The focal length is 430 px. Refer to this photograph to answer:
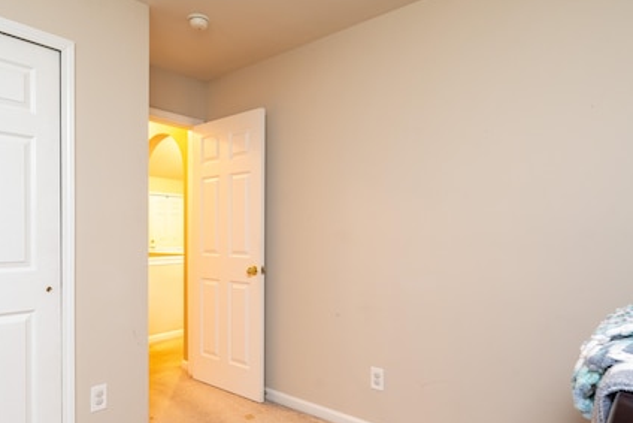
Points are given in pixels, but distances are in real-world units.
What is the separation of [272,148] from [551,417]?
223 centimetres

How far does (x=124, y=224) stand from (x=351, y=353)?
151cm

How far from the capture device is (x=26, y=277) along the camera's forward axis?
1.82 metres

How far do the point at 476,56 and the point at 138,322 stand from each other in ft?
7.23

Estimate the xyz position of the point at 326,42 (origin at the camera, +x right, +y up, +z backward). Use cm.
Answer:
(5, 105, -281)

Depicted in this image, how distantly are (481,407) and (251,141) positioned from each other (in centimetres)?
210

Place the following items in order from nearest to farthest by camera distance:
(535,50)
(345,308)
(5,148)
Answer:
(5,148) → (535,50) → (345,308)

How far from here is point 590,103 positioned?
1.96m

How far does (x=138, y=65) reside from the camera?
2297mm

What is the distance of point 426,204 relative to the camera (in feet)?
7.78

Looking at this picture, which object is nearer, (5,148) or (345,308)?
(5,148)

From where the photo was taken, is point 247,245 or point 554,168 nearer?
point 554,168

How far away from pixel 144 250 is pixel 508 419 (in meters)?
2.01

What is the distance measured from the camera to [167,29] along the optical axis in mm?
2616

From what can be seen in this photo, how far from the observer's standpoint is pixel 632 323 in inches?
42.9

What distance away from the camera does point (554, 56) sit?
2.05 metres

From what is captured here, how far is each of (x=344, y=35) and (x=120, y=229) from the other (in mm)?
1754

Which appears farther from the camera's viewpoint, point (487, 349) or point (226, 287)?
point (226, 287)

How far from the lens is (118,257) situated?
214 centimetres

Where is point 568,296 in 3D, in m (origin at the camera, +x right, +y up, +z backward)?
(1.09, -0.38, -1.96)

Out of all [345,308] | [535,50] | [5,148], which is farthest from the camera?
[345,308]

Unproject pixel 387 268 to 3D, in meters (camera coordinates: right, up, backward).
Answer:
(0.40, -0.33, -2.49)

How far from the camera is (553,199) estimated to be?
2.02 m
